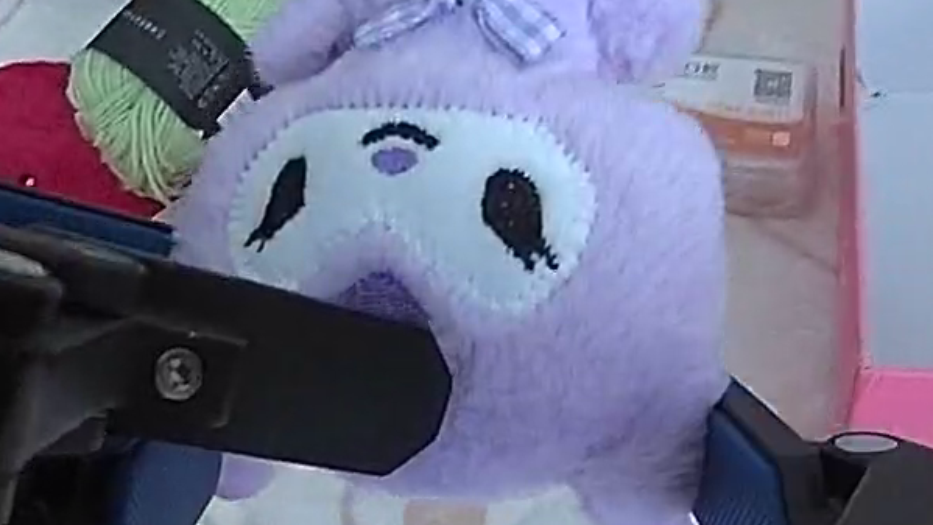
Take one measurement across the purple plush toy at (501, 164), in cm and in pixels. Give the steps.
Actual size ~ 5.7 cm
Edge pixels: (269, 94), (721, 232)
Apparent size = sqrt((721 - 269)**2 + (232 - 94)**2) = 473 px
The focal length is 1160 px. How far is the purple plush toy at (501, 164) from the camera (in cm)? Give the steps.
Distance from the camera = focal length * actual size / apparent size = 1160 * 5.7 / 473 = 14.0 cm
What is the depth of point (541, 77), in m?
0.136
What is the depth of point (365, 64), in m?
0.140
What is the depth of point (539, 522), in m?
0.359
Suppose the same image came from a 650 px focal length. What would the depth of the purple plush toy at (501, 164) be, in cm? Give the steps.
Distance from the camera = focal length * actual size / apparent size = 650 * 5.7 / 473 = 7.8 cm
